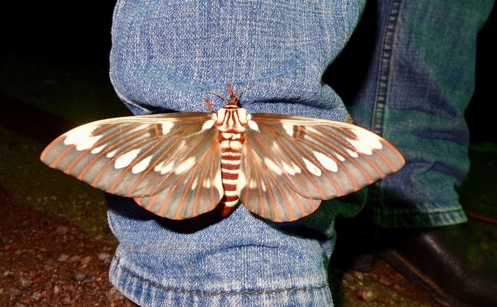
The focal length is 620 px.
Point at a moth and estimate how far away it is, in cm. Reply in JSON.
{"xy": [224, 161], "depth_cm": 24.6}
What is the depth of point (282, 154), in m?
0.243
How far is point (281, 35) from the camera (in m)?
0.259
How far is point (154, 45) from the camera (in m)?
0.253
